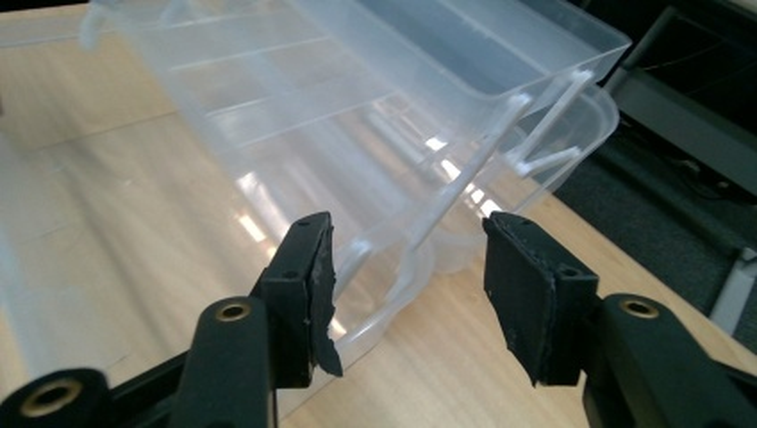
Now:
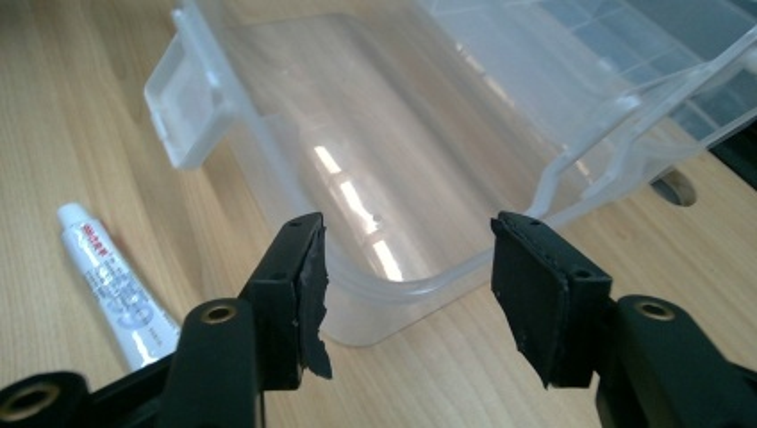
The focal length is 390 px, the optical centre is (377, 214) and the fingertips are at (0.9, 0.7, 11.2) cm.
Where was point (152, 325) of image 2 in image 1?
out of view
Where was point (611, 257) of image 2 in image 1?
[462, 323]
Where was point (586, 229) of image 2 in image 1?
[437, 297]
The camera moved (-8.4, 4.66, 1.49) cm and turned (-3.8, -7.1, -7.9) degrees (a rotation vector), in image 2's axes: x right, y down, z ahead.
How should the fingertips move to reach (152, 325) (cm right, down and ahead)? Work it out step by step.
Match in image 1: out of view, so can't triangulate
Depth by eye: about 19.8 cm
Right of the camera = (x - centre x) * depth / focal length = (152 - 377) * 19.8 / 390 = -11.4 cm
Down from the camera = (y - centre y) * depth / focal length = (325 - 214) * 19.8 / 390 = 5.6 cm
Offset = (right, down, depth) - fingertips = (-11.4, 5.6, 19.8) - (0.9, 0.7, 11.2) = (-12.3, 4.9, 8.6) cm
Between the fingers? no
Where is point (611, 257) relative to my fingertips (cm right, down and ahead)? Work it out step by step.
Match in image 1: (462, 323)
Lens distortion: small
Without the rotation = (462, 323) rotated by (3.8, 7.1, 7.9) degrees = (498, 313)
Disparity in x = 498 - 611 = -113 px
Pixels from centre = 498 - 377 = 121 px
Depth = (focal length * move right - pixels from centre * move ahead) / disparity = (390 * (-8.4) - 121 * 1.49) / (-113) = (-3276 - 180.29) / (-113) = -3456.29 / (-113) = 30.6 cm
Right of the camera: about 18.5 cm
Down from the camera: about 3.5 cm
Offset = (right, down, depth) - fingertips = (18.5, 3.5, 30.6) - (0.9, 0.7, 11.2) = (17.6, 2.8, 19.4) cm
Between the fingers? no
